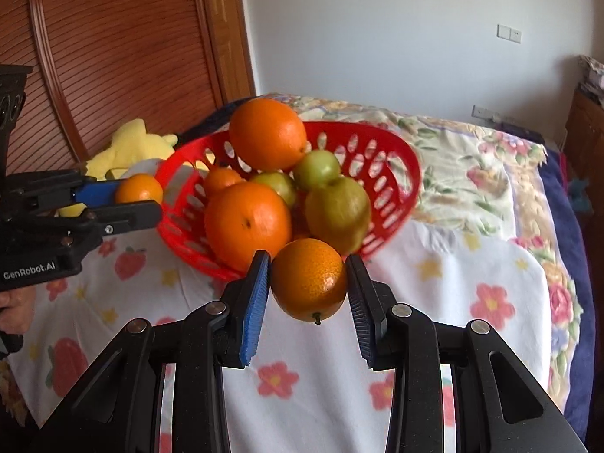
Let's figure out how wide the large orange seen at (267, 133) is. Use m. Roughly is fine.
The large orange seen at (267, 133) is roughly 0.08 meters across.

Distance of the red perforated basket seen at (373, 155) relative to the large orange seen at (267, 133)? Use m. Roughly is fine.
The Euclidean distance from the large orange seen at (267, 133) to the red perforated basket seen at (373, 155) measures 0.12 meters.

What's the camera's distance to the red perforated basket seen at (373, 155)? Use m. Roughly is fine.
The red perforated basket seen at (373, 155) lies at roughly 0.29 meters from the camera.

